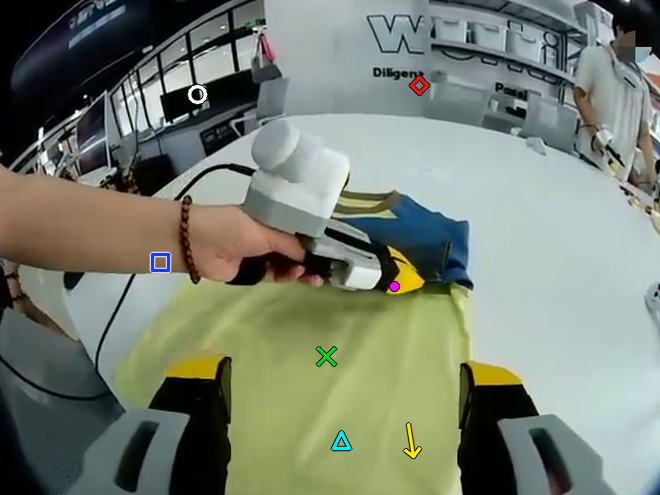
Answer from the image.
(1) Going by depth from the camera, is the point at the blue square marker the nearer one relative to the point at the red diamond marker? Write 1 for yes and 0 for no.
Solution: 1
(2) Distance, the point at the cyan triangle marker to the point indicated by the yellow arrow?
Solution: The distance of the point at the cyan triangle marker from the point indicated by the yellow arrow is about 0.058 meters.
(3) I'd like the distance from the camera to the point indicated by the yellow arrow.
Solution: The camera sees the point indicated by the yellow arrow at a depth of 0.130 meters.
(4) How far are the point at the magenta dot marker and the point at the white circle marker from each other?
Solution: Straight-line distance, the point at the magenta dot marker to the point at the white circle marker: 3.304 meters.
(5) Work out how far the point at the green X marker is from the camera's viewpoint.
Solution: In this image, the depth of the point at the green X marker is roughly 0.211 meters.
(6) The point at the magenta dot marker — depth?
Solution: The camera depth at the point at the magenta dot marker is 0.219 meters.
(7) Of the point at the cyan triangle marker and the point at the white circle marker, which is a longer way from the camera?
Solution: Seen from the camera, of the point at the cyan triangle marker and the point at the white circle marker the further one is the point at the white circle marker.
